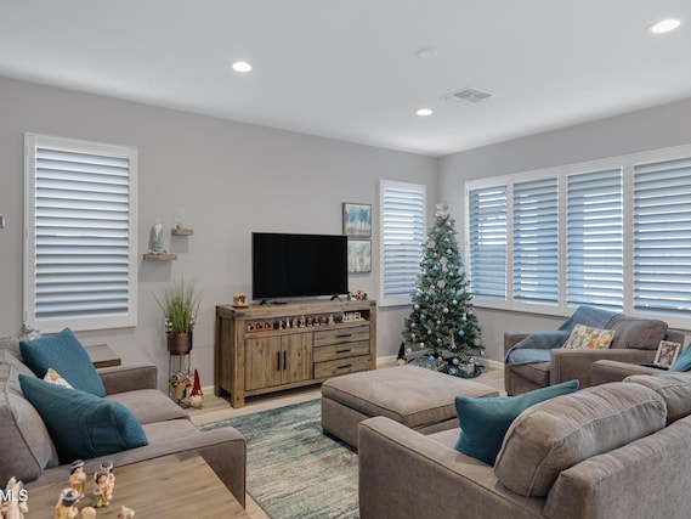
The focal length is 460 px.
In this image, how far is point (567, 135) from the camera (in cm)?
509

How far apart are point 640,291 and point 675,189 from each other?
0.98 m

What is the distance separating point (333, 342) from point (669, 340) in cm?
291

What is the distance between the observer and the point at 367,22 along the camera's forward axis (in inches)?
109

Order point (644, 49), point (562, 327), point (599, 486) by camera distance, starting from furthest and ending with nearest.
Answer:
point (562, 327)
point (644, 49)
point (599, 486)

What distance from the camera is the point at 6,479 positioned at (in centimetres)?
149

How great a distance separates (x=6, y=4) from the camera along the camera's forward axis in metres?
2.54

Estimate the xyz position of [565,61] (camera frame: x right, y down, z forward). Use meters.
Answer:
(1.56, -1.41, 3.36)

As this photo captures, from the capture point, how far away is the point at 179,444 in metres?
1.81

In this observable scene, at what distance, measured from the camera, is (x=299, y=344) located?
4.60 m

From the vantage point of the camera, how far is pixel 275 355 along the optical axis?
444 centimetres

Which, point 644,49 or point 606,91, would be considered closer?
point 644,49

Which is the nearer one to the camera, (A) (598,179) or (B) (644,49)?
(B) (644,49)

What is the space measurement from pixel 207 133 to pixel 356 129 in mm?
1598

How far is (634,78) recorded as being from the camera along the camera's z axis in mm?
3705

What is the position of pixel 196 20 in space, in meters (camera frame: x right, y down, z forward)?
(-0.89, -1.42, 2.73)

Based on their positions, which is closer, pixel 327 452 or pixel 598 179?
pixel 327 452

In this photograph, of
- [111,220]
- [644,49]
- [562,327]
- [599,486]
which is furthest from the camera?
[562,327]

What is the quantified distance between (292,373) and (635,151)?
3958 millimetres

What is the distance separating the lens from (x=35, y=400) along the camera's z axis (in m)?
1.74

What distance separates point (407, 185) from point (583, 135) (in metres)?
2.10

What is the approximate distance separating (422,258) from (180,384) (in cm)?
347

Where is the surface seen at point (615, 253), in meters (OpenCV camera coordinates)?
(2.68, -0.06, 4.71)
